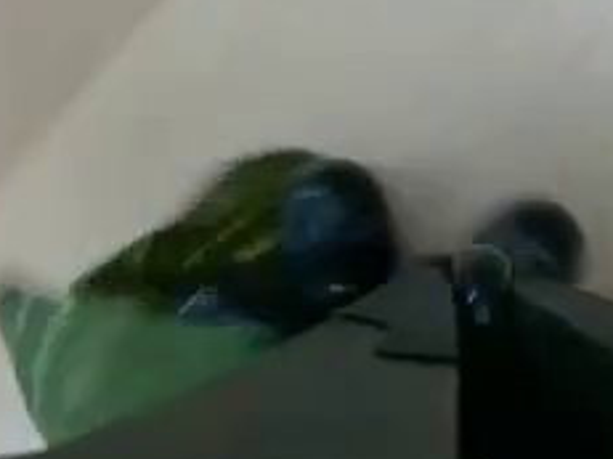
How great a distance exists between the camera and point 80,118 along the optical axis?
0.556 ft

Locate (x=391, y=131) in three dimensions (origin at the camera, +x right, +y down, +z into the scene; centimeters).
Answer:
(1.6, -1.8, 15.7)

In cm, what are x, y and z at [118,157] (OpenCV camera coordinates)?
(-3.6, -1.4, 16.8)

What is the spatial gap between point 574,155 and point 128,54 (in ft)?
0.283

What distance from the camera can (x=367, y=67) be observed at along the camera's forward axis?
6.21 inches

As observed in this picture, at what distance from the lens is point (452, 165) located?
0.155 metres

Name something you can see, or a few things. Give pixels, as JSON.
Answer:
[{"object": "green leaf", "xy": [163, 306]}]

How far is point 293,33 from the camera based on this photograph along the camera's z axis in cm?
16.0

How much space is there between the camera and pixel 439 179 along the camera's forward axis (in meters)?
0.155

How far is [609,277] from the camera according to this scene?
0.149m

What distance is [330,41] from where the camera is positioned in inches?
6.26

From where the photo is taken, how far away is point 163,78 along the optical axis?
0.166 m
